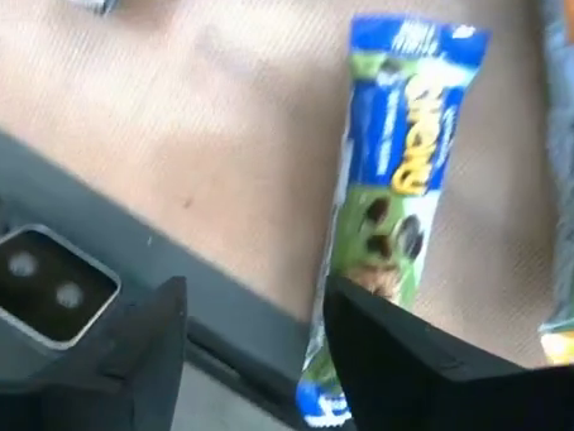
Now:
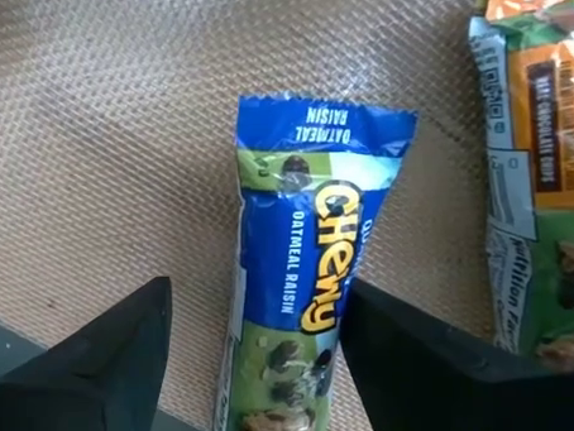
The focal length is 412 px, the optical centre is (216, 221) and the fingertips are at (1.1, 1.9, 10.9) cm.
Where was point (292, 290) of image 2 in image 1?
[386, 156]
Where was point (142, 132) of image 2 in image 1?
[271, 61]
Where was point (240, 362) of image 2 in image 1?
[343, 221]
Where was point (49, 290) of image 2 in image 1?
[186, 192]
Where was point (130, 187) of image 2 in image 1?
[258, 103]
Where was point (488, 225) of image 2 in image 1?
[548, 123]
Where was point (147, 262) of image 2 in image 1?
[267, 164]
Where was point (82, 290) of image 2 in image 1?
[213, 191]
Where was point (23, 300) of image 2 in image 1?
[165, 201]
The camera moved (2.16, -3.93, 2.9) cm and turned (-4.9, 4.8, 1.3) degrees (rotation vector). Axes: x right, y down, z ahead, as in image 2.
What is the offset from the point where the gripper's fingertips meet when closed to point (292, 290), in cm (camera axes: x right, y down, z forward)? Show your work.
Same point in image 1: (386, 156)
Lens distortion: small
With the camera's turn undone = (386, 156) rotated by (4.9, -4.8, -1.3) degrees = (348, 118)
Disparity in y = 118 - 290 = -172 px
Pixels from centre = 118 - 221 = -103 px
Depth = (focal length × move down - pixels from centre × move ahead) / disparity = (412 × (-3.93) - (-103) × 2.9) / (-172) = (-1619.16 - (-298.7)) / (-172) = -1320.46 / (-172) = 7.7 cm
Right of the camera = (x - centre x) × depth / focal length = (292 - 216) × 7.7 / 412 = 1.4 cm
Down from the camera = (y - centre y) × depth / focal length = (290 - 221) × 7.7 / 412 = 1.3 cm
From the fingertips = (right, down, depth) - fingertips = (1.4, 1.3, 7.7) - (1.1, 1.9, 10.9) = (0.3, -0.6, -3.2) cm
Between the fingers? maybe
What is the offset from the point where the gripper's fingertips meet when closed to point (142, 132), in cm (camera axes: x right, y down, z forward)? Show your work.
Same point in image 1: (271, 61)
Lens distortion: small
With the camera's turn undone = (271, 61) rotated by (4.9, -4.8, -1.3) degrees = (233, 19)
Disparity in y = 19 - 132 = -113 px
Pixels from centre = 19 - 221 = -202 px
Depth = (focal length × move down - pixels from centre × move ahead) / disparity = (412 × (-3.93) - (-202) × 2.9) / (-113) = (-1619.16 - (-585.8)) / (-113) = -1033.36 / (-113) = 9.1 cm
Right of the camera = (x - centre x) × depth / focal length = (142 - 216) × 9.1 / 412 = -1.6 cm
Down from the camera = (y - centre y) × depth / focal length = (132 - 221) × 9.1 / 412 = -2.0 cm
From the fingertips = (right, down, depth) - fingertips = (-1.6, -2.0, 9.1) - (1.1, 1.9, 10.9) = (-2.7, -3.9, -1.8) cm
Between the fingers? no
